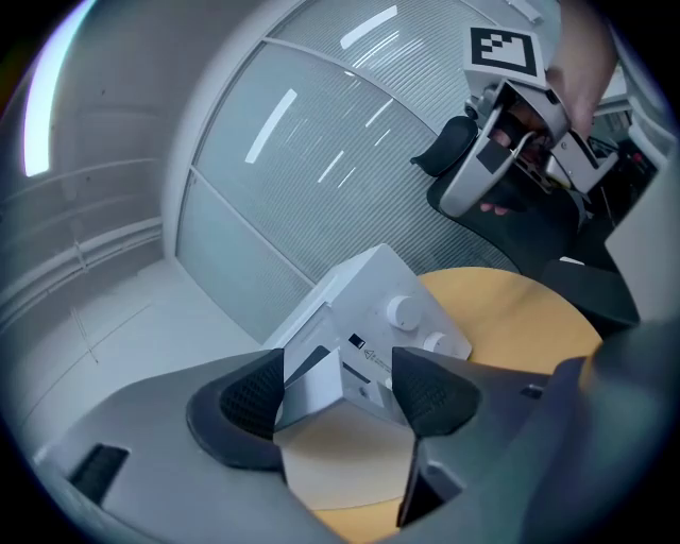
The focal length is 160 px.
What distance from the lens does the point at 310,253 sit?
0.98 metres

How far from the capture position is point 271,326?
4.357 ft

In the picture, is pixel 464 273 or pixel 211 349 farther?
pixel 211 349

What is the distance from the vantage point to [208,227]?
107.5 cm

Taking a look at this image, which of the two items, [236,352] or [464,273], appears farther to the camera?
[236,352]

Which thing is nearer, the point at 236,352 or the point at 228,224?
the point at 228,224

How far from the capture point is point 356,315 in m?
0.16

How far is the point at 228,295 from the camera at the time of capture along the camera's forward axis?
1320mm

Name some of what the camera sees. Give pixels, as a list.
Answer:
- microwave door [313, 388]

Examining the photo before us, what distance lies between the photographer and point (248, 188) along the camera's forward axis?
0.89m

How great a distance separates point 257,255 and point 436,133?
1271mm

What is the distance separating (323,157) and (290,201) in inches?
12.09

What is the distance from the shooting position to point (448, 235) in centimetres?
75.9

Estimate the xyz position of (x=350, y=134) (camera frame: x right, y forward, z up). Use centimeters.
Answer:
(4.4, 66.7, 68.5)

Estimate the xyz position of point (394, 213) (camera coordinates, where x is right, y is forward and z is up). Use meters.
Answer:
(0.277, 0.785, 0.297)

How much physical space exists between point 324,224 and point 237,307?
1179mm

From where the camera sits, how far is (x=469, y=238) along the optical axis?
0.73 meters

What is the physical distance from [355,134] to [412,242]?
64.0 cm
